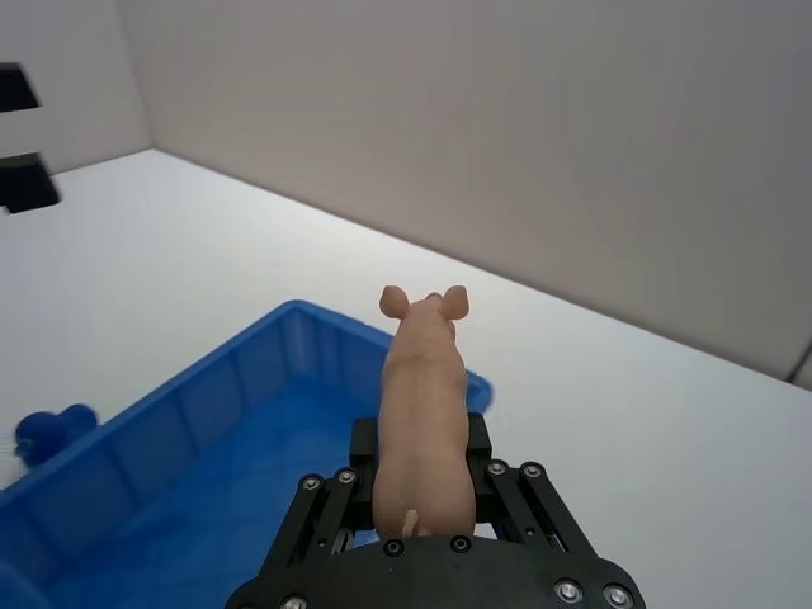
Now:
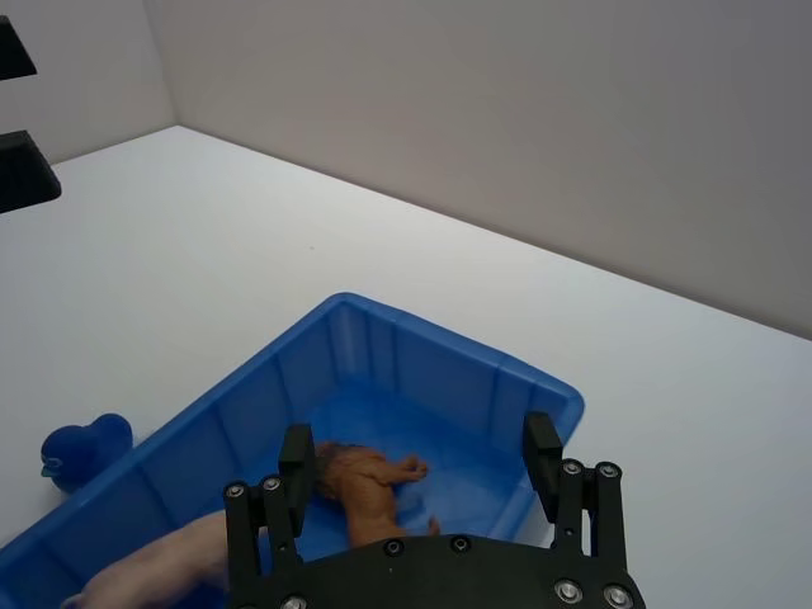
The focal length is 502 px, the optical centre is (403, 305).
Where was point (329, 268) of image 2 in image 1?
[289, 282]
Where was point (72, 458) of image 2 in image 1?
[43, 439]
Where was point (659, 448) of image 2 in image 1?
[567, 438]
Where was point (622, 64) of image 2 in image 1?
[544, 110]
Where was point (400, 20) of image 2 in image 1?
[358, 64]
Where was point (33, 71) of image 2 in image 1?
[36, 105]
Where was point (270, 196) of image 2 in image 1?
[238, 216]
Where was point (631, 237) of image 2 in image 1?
[558, 260]
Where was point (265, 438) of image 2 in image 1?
[221, 425]
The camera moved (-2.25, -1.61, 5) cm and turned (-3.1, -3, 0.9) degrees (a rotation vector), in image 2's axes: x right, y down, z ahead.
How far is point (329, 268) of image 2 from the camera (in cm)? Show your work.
In image 1: (289, 282)
Lens distortion: small
With the camera's turn undone = (289, 282) rotated by (3.1, 3, -0.9) degrees = (315, 257)
Disparity in x = 315 - 329 = -14 px
Pixels from centre = 315 - 403 = -88 px
Depth = (focal length × move right - pixels from centre × move ahead) / disparity = (502 × (-2.25) - (-88) × 5) / (-14) = (-1129.5 - (-440)) / (-14) = -689.5 / (-14) = 49.2 cm
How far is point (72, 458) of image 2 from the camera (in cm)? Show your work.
In image 1: (43, 439)
Lens distortion: small
With the camera's turn undone = (43, 439) rotated by (3.1, 3, -0.9) degrees = (87, 411)
Disparity in y = 411 - 458 = -47 px
Pixels from centre = 411 - 305 = 106 px
Depth = (focal length × move down - pixels from centre × move ahead) / disparity = (502 × (-1.61) - 106 × 5) / (-47) = (-808.22 - 530) / (-47) = -1338.22 / (-47) = 28.5 cm
